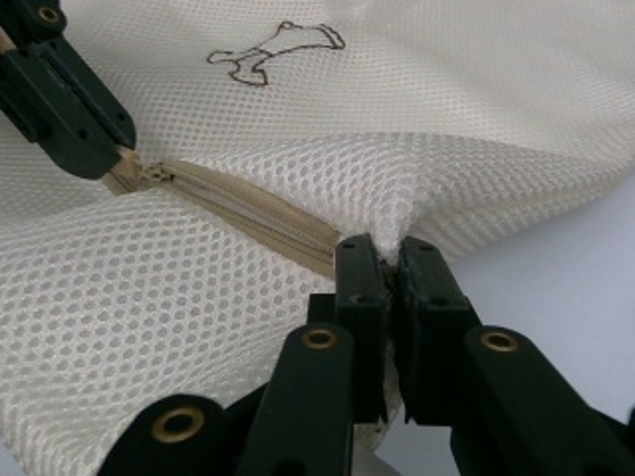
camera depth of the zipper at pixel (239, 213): 131 mm
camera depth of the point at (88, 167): 147 mm
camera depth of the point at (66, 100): 141 mm
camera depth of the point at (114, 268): 116 mm
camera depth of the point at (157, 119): 200 mm
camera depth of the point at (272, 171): 129 mm
